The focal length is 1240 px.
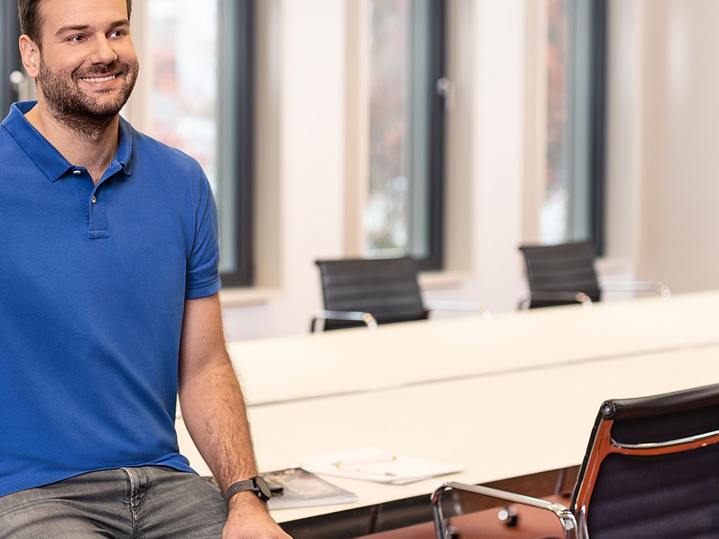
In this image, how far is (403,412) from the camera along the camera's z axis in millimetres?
2899

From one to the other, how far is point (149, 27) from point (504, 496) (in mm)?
4364

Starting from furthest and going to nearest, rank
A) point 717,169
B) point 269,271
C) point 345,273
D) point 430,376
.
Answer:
point 717,169 > point 269,271 > point 345,273 > point 430,376

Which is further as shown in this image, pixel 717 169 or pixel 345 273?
pixel 717 169

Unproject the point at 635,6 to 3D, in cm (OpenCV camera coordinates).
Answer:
(181, -172, 833)

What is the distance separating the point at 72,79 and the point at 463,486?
3.05ft

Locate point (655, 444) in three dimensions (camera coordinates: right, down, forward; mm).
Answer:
(480, 284, 2035)

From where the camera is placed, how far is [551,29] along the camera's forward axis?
8.31 meters

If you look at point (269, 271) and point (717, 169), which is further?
point (717, 169)

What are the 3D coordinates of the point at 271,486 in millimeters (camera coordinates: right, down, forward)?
(-150, 370, 2108)

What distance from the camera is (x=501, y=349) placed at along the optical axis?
384cm

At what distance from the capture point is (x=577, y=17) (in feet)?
27.7

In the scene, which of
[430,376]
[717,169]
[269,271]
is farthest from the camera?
[717,169]

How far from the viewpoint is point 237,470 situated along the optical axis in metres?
1.92

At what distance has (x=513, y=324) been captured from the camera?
14.4 feet

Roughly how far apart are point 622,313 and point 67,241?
10.9 ft

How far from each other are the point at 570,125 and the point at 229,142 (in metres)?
2.82

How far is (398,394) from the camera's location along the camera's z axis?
10.3 feet

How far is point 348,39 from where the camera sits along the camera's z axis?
6.74m

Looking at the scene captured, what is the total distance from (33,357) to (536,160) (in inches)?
243

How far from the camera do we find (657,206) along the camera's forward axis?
849cm

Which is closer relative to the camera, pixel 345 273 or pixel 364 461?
pixel 364 461

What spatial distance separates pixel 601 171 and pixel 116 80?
708 centimetres
